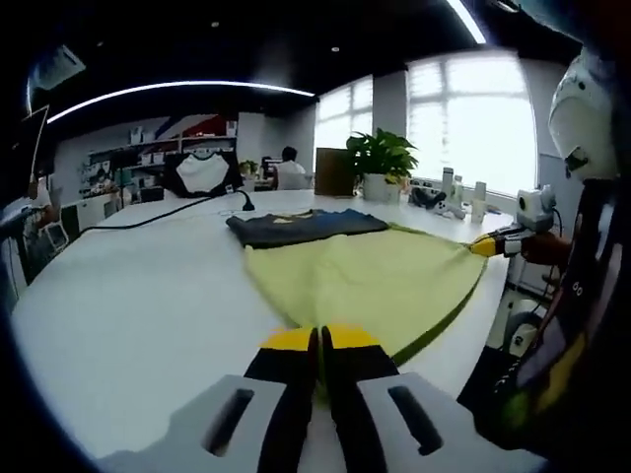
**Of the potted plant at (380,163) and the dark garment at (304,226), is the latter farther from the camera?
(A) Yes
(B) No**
B

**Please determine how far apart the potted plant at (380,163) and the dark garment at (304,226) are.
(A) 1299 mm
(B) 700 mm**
B

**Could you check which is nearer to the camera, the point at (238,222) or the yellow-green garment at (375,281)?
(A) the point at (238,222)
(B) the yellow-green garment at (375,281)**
B

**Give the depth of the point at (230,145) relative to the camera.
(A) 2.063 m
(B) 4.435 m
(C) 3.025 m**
B

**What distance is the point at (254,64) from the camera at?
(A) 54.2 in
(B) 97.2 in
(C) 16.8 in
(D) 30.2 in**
B

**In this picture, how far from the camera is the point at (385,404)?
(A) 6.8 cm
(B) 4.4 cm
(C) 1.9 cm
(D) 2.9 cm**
B

